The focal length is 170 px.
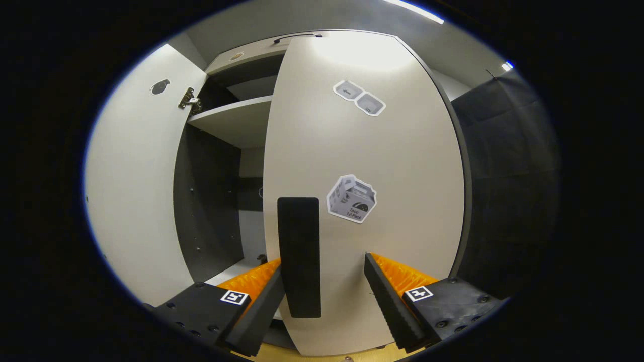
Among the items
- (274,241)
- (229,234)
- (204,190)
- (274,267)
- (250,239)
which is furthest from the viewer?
(250,239)

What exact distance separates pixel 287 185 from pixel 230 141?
418 millimetres

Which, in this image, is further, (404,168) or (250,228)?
(250,228)

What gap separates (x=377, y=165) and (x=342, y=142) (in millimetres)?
42

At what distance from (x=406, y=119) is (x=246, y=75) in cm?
41.3

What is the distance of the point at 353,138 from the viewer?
0.15 metres

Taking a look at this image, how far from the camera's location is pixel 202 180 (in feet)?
1.08

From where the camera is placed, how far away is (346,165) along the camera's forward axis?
0.15m

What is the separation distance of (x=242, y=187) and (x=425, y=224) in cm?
55.4

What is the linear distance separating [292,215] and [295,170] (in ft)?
0.17

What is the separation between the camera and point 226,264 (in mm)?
388

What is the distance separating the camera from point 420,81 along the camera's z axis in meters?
0.16

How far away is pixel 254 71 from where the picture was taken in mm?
282

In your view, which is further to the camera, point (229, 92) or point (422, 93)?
point (229, 92)

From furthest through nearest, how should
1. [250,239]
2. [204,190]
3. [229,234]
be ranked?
[250,239] > [229,234] > [204,190]

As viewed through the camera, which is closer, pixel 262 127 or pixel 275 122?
pixel 275 122

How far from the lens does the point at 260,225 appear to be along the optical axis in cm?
50.9

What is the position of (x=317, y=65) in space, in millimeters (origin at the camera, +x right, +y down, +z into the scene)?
(-8, -184, 159)

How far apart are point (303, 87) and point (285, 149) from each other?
9.3cm

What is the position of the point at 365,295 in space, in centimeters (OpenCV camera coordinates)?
(4.8, 14.3, 13.6)

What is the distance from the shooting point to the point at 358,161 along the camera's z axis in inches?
5.82

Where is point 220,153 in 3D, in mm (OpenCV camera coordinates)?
(-313, -108, 404)

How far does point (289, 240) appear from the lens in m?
0.12
